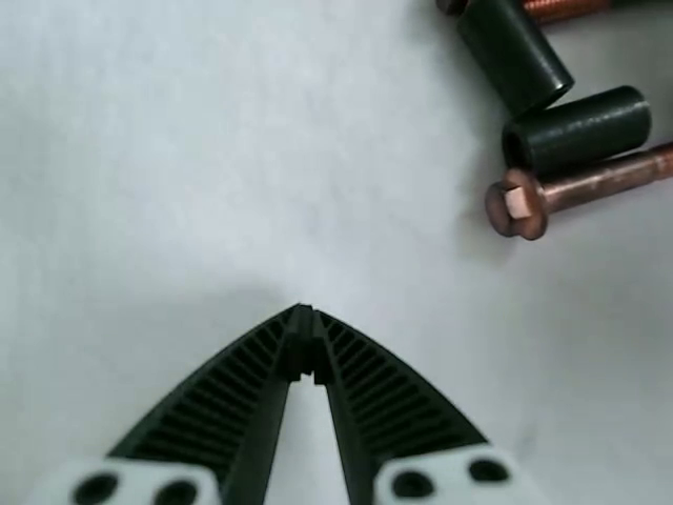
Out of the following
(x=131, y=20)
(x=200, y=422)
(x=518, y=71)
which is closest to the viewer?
(x=200, y=422)

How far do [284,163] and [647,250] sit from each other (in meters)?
0.107

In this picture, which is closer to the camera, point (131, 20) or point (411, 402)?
point (411, 402)

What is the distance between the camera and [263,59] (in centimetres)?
14.8

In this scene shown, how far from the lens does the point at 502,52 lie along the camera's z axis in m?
0.131

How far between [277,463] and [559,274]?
0.095m

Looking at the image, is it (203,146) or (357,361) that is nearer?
(357,361)

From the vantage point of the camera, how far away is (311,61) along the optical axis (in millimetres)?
147

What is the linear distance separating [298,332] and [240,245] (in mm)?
41

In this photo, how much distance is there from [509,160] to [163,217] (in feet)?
0.339

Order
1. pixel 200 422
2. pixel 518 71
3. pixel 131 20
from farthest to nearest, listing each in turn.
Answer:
pixel 131 20, pixel 518 71, pixel 200 422

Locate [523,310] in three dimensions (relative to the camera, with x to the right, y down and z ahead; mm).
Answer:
(53, 17, 134)

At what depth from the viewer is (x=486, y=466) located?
76mm

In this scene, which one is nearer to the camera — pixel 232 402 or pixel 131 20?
pixel 232 402

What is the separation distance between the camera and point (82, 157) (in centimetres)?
14.7

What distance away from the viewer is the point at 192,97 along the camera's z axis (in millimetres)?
147

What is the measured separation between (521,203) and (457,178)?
0.075 feet

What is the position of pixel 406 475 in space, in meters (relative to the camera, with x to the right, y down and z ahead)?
(0.011, 0.034, 0.073)

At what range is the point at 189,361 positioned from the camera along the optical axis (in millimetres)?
137

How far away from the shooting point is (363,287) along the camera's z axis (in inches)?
5.42

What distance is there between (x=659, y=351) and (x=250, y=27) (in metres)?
0.153

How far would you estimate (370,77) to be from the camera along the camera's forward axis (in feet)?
0.478

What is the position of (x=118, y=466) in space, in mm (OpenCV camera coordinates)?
(-34, 33, 73)
